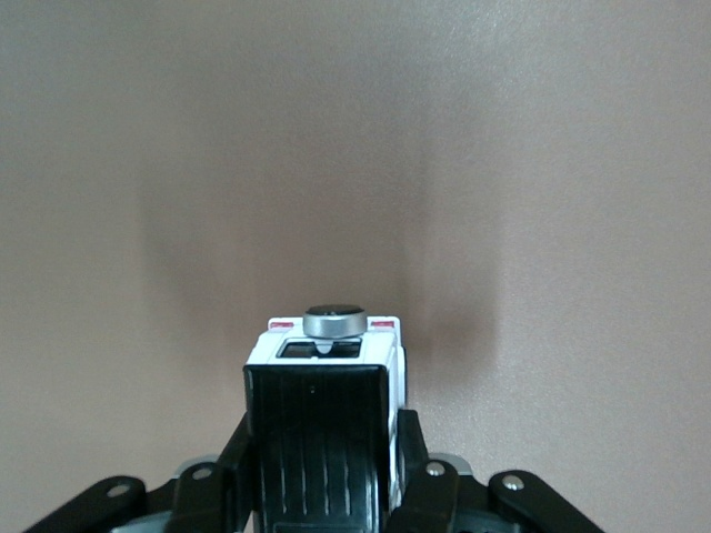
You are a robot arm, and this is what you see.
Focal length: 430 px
camera to the point at (322, 390) distance pls
Answer in cm. Return JSON.
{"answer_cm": 12.3}

Work out how far pixel (452, 21) is from the camera's viewpoint. Answer in cm. Return JSON.
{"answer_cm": 15.8}

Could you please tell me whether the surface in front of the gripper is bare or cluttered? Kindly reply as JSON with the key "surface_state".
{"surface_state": "bare"}

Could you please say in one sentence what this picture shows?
A black and white robotic gripper with a round silver and black knob-like part on it is seen against a plain, greyish-beige surface.

Checking: how far is pixel (531, 362) from my camera right now, in cm? Return JSON.
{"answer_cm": 16.7}

Let me check the distance from pixel (531, 362) to the point at (322, 390). Answer in cm. Return JSON.
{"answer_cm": 8.9}

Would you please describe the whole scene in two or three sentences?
The view is mostly a plain, greyish-beige surface with soft shadows falling across its middle. At the bottom is a gripper with a black and white body, a round silver and black part on top, and black jointed arms spreading to either side. No separate objects are plainly visible on the surface.

